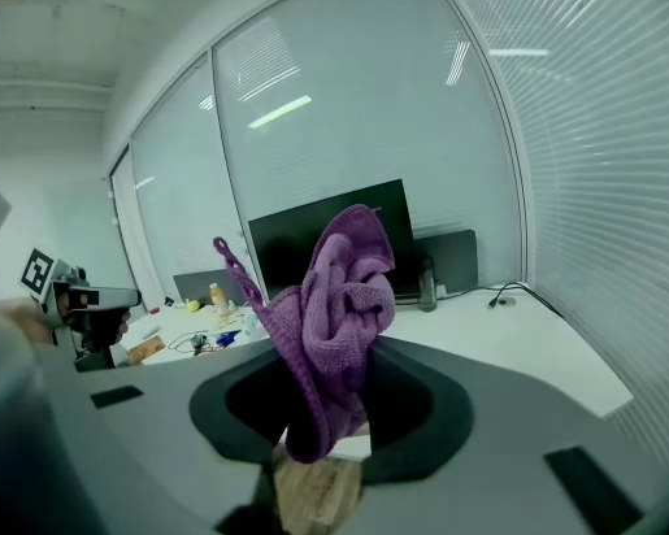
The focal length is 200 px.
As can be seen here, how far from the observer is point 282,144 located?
73.5cm

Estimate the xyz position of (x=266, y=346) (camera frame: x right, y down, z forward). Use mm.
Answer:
(-32, 38, 89)

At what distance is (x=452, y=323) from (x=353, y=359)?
62.4 cm

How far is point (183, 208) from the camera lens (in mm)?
1057

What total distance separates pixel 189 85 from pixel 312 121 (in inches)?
41.12

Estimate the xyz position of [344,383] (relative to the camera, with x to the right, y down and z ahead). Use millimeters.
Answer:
(6, 63, 101)

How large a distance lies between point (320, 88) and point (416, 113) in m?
0.403

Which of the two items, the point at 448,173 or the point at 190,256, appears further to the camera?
the point at 190,256

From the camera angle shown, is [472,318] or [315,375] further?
[472,318]

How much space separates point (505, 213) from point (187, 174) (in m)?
1.658

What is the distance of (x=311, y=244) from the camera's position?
2.212 ft

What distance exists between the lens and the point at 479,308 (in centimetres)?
59.2

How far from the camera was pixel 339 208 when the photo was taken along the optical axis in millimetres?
595

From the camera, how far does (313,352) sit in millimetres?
90

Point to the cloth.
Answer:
(342, 291)

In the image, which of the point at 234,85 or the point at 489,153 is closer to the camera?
the point at 489,153

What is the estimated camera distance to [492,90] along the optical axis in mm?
421

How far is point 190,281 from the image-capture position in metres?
1.203
